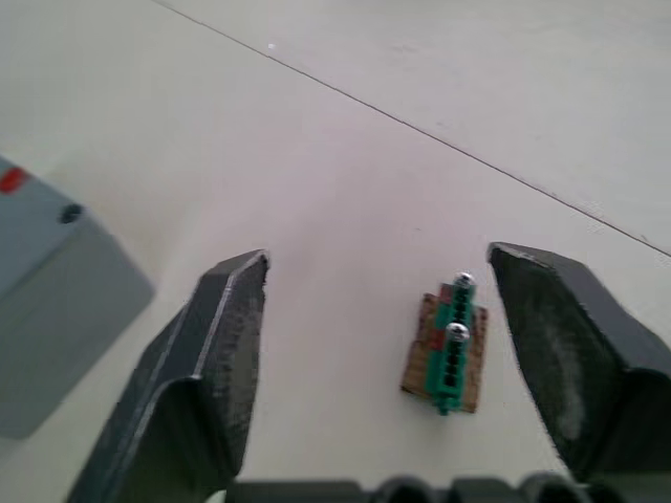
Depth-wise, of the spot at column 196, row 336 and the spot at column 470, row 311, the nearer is the spot at column 196, row 336.
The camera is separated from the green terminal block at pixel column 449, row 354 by 153 millimetres.
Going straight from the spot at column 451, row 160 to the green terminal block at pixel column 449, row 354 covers 124 millimetres.
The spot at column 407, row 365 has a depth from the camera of 160 millimetres.
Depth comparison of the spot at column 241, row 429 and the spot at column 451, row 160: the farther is the spot at column 451, row 160.
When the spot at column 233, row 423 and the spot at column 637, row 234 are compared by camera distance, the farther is the spot at column 637, row 234.
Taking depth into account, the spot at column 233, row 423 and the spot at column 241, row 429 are 5 millimetres apart.
